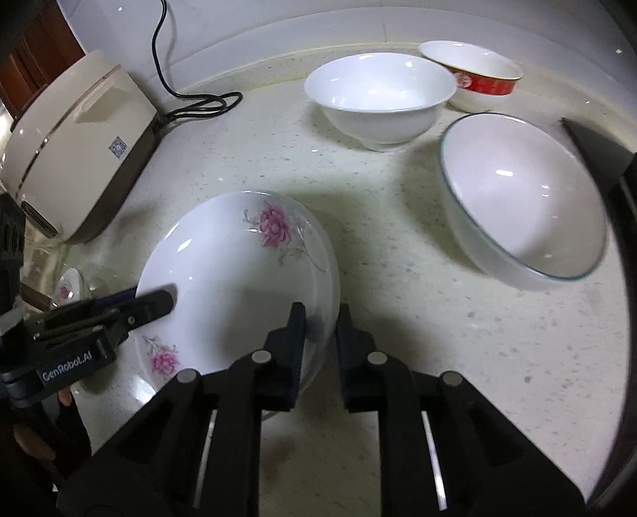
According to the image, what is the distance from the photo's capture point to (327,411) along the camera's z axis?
11.3cm

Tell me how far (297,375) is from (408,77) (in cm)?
22.7

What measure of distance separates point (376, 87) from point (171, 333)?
263 mm

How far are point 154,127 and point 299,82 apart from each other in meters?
0.233

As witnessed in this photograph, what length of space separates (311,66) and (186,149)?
20.0 centimetres

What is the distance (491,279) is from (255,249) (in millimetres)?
154

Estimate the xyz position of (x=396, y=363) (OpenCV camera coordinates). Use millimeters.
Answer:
(26, 35, 73)

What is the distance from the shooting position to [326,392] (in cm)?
11.8

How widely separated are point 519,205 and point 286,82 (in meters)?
0.326

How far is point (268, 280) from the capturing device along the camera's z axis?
15.3 centimetres

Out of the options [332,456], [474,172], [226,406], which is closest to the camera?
[226,406]

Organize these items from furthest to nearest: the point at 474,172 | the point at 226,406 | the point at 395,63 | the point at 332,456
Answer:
the point at 395,63
the point at 474,172
the point at 332,456
the point at 226,406

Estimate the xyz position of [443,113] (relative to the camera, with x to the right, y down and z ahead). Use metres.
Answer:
(0.125, -0.144, 0.191)

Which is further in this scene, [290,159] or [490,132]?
[290,159]

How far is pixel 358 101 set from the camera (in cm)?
18.9

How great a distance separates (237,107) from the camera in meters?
0.283

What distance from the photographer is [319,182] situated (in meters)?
0.182

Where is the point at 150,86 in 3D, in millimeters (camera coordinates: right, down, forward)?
(-316, -318, 290)

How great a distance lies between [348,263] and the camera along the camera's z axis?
147 millimetres

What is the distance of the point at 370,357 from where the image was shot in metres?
0.076

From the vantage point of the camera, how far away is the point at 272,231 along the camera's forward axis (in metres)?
0.160

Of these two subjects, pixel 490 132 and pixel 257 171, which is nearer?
pixel 490 132
